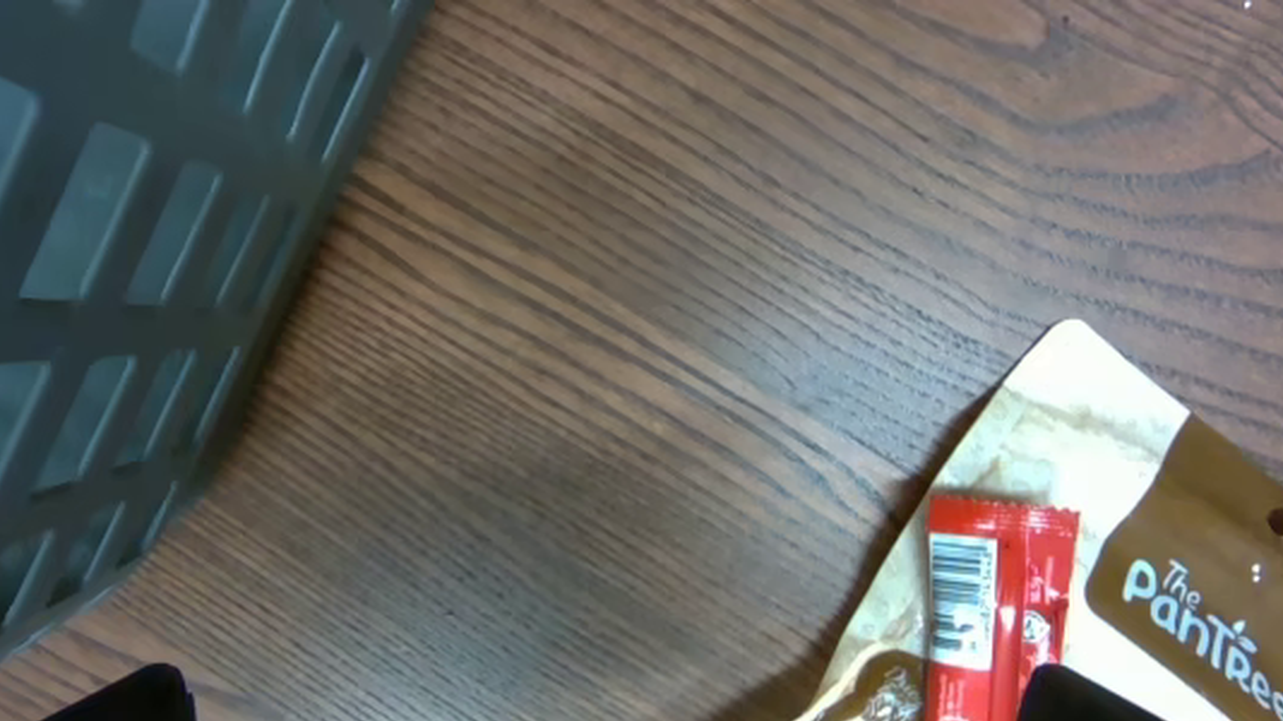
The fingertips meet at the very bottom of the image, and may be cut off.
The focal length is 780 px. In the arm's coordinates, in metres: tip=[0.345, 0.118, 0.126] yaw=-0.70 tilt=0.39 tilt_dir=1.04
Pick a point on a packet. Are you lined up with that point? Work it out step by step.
Packet: pixel (1209, 623)
Where the gripper would land: (620, 520)
Offset right in the image: about 0.151 m
Offset up in the image: about -0.019 m
Image right, in the arm's axes = (cos(yaw), sin(yaw)) = (cos(-0.70), sin(-0.70)) = (0.765, -0.644)
Image up, in the arm's axes = (-sin(yaw), cos(yaw)) = (0.644, 0.765)
Move = offset right * image right + offset up * image up = 0.151 * (0.765, -0.644) + (-0.019) * (0.644, 0.765) = (0.103, -0.112) m
Goal = tip + move = (0.345, 0.118) + (0.103, -0.112) = (0.448, 0.006) m
Distance to move = sqrt(0.103^2 + (-0.112)^2) = 0.152 m
Lined up (within 0.02 m)? 0.152 >= 0.02, so no
